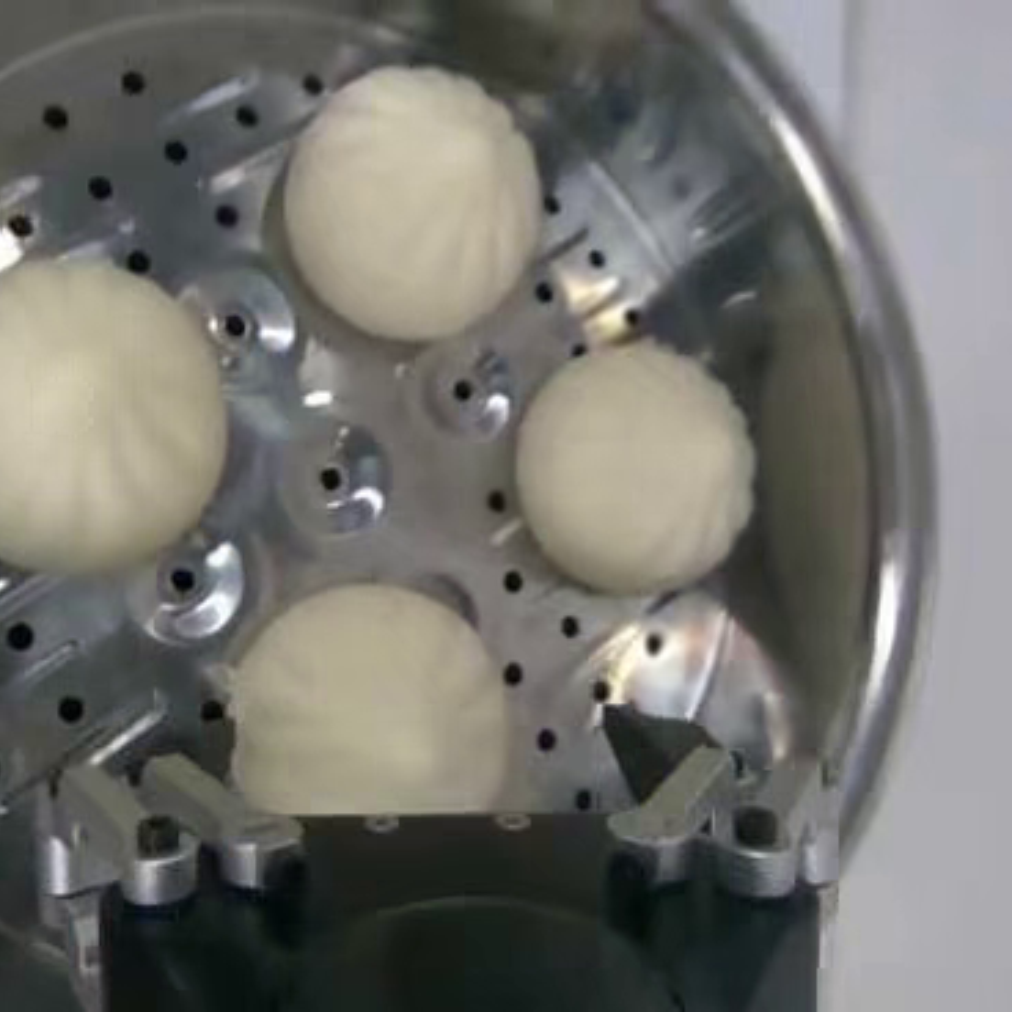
is the smooth round bun at (411, 185) over 20 cm wide
a) Yes
b) No
b) No
I'd like the distance from the camera to the smooth round bun at (411, 185).
a) 23.1 cm
b) 13.1 cm
a) 23.1 cm
